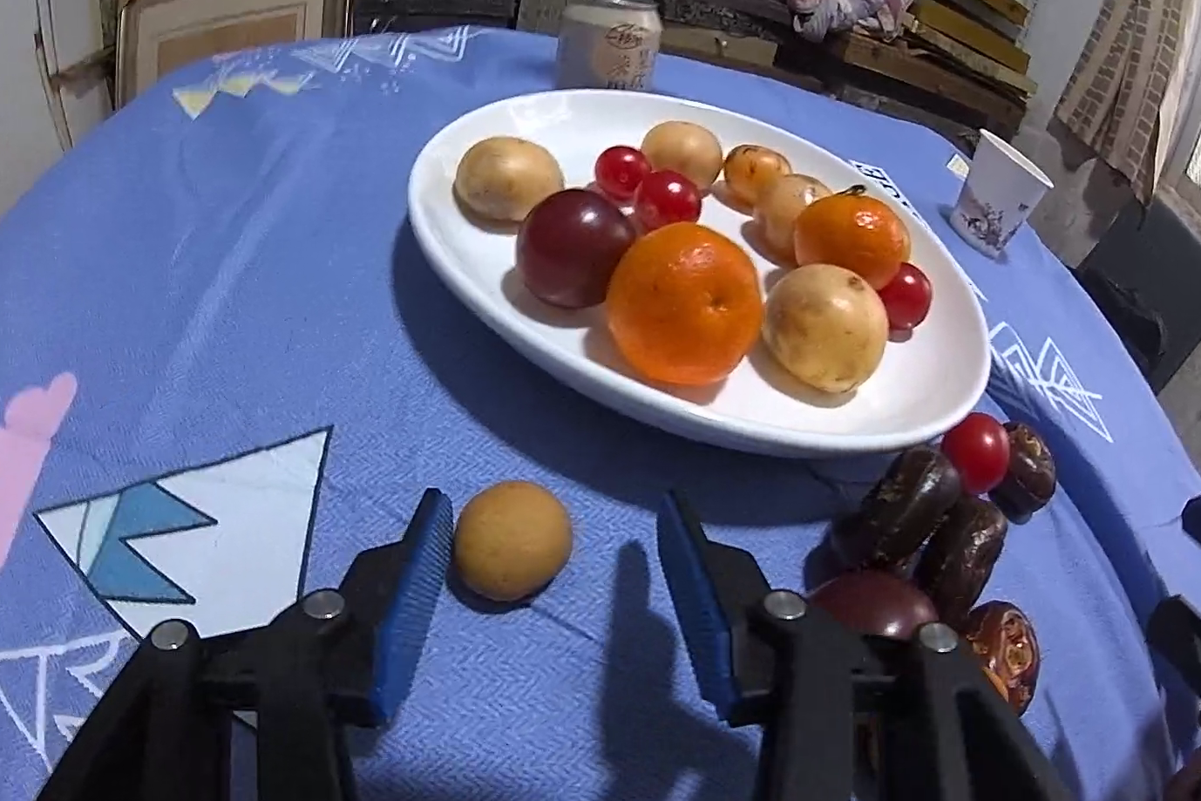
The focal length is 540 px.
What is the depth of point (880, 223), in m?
0.173
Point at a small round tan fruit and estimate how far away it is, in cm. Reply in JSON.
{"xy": [512, 540], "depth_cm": 11.3}
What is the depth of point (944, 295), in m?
0.203
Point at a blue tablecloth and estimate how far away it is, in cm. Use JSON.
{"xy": [213, 286], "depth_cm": 18.4}
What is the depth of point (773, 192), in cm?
21.4
